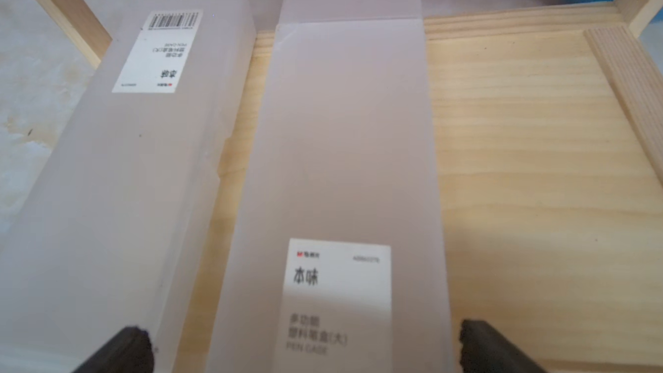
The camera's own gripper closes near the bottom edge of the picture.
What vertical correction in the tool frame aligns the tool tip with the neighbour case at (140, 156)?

24 millimetres up

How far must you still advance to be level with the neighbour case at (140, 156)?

around 68 millimetres

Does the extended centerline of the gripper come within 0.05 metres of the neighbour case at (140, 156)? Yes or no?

no

